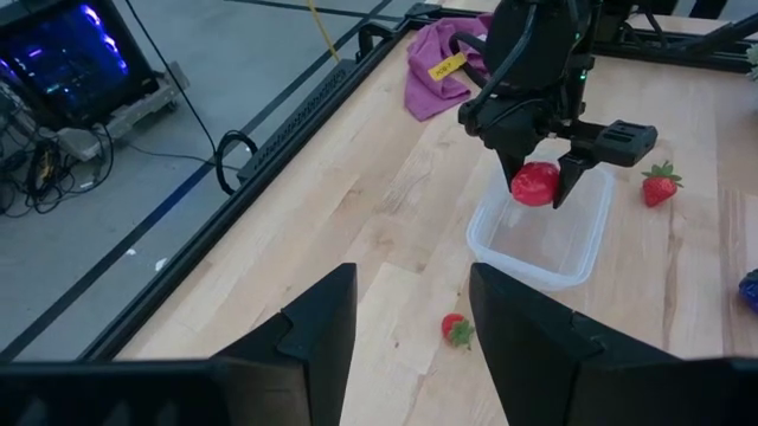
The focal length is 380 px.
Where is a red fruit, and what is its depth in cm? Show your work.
Pixel: (535, 181)
Edge pixels: (512, 184), (557, 184)
Apparent size = 557 - 512 = 45 px
Real size: about 4.3 cm
Distance = focal length * real size / apparent size = 380 * 4.3 / 45 = 36.3 cm
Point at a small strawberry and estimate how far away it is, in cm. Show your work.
Pixel: (661, 184)
Edge pixels: (651, 172), (667, 198)
Apparent size = sqrt((667 - 651)^2 + (198 - 172)^2) = 31 px
Real size: about 3.5 cm
Distance = focal length * real size / apparent size = 380 * 3.5 / 31 = 42.9 cm
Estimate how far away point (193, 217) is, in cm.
171.0
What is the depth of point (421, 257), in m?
0.438
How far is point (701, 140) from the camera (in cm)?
50.9
